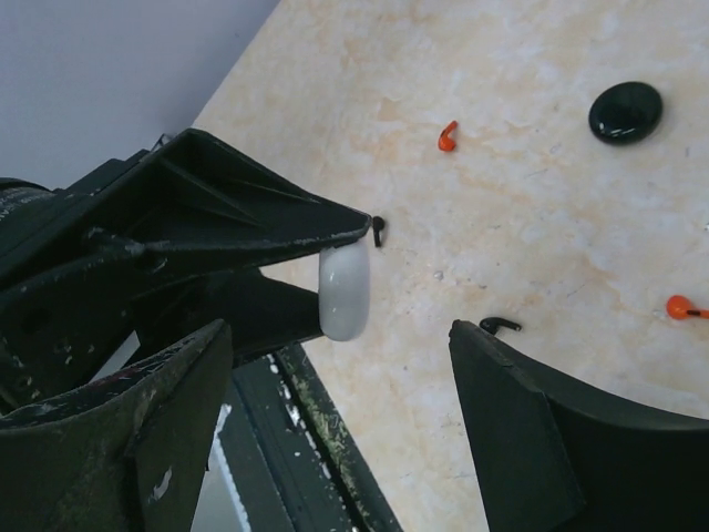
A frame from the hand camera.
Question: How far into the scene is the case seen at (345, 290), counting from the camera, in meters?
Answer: Roughly 0.16 m.

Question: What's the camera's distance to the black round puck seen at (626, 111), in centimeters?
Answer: Roughly 32 cm.

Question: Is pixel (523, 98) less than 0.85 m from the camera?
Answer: Yes.

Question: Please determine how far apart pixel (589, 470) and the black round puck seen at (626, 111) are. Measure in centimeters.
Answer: Roughly 34 cm.

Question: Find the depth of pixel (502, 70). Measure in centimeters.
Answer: Roughly 41 cm.

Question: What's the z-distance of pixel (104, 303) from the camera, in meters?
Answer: Roughly 0.13 m.

